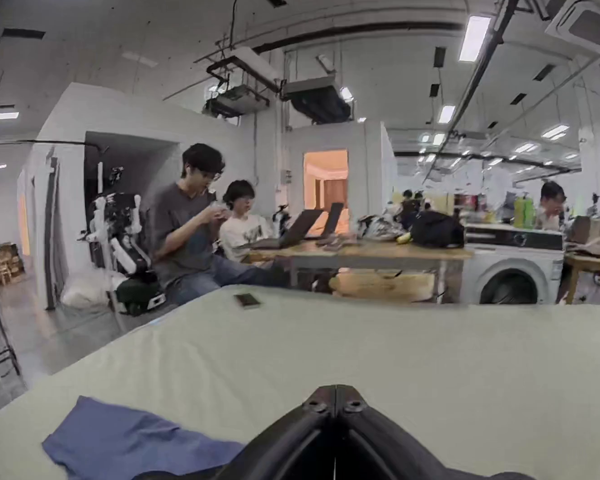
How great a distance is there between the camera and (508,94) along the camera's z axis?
5527mm

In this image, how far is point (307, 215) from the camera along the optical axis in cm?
114.3

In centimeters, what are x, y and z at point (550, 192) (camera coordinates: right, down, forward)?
(181.5, -43.8, 126.8)

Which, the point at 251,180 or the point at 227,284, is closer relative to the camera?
the point at 227,284

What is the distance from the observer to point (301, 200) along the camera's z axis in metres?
6.454

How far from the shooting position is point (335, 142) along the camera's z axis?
6.011m

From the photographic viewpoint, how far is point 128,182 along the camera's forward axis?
4.641 meters

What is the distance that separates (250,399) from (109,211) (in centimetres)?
265.3

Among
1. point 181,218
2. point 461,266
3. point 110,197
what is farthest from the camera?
point 110,197

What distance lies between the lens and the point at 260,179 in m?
6.092

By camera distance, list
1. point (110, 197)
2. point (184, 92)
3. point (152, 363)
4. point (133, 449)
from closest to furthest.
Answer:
point (133, 449) < point (152, 363) < point (110, 197) < point (184, 92)

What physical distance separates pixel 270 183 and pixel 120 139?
3.469m

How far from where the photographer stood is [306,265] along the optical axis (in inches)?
53.69

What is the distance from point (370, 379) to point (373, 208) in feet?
19.147

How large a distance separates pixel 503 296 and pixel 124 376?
1.541 m

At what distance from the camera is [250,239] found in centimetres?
191.7

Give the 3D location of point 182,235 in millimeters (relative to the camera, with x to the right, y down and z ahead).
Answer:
(-601, -37, 1242)

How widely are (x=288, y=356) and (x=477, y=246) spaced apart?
3.340ft

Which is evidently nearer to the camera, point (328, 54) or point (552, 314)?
point (552, 314)

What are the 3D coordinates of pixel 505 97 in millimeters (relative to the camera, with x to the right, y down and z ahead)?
(6376, -4983, 5763)

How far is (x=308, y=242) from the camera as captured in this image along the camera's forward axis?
1.309m

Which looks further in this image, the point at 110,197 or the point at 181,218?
the point at 110,197

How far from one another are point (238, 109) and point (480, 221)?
19.104 feet
